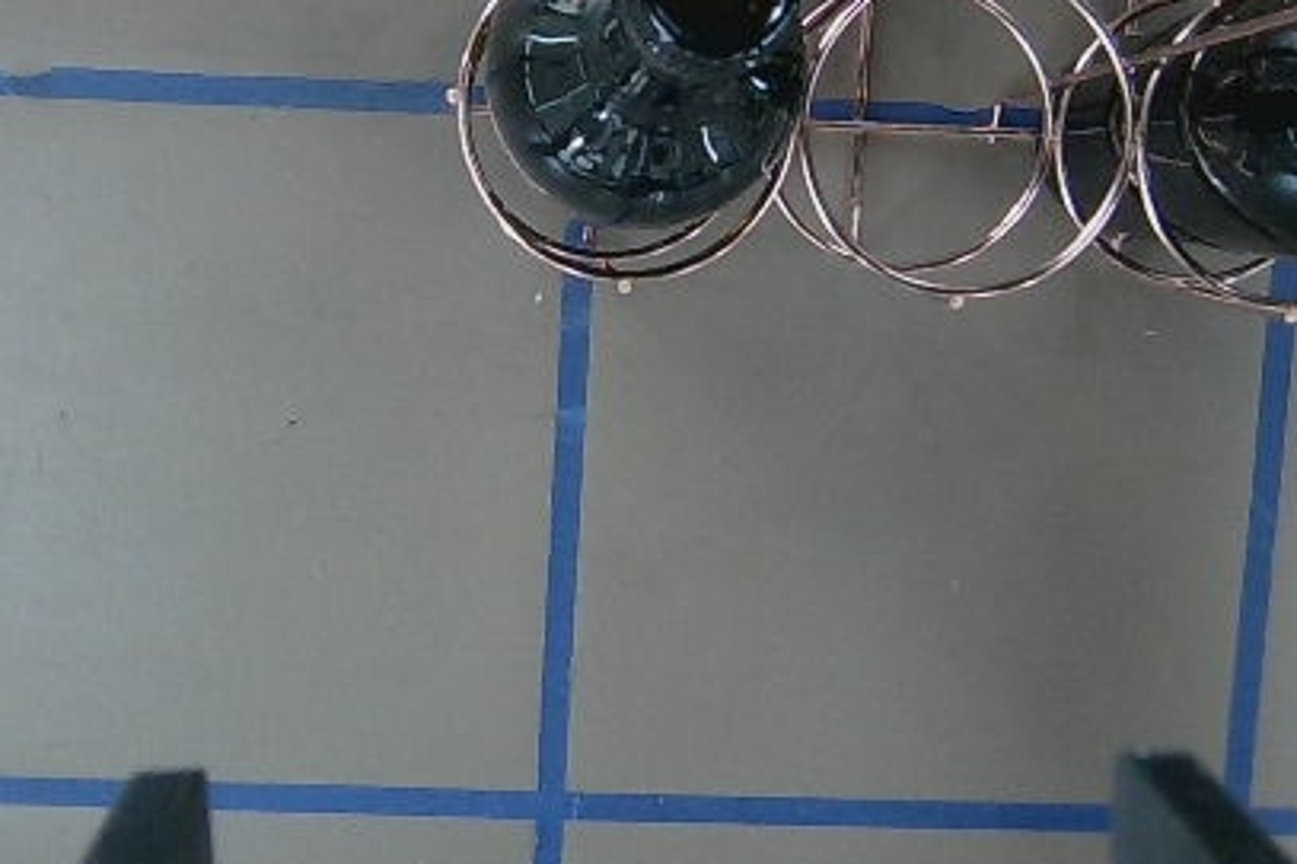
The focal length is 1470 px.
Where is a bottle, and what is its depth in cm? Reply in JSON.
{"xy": [645, 43], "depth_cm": 23.5}
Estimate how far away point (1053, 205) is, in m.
0.487
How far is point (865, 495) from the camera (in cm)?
49.7
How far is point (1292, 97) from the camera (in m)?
0.332
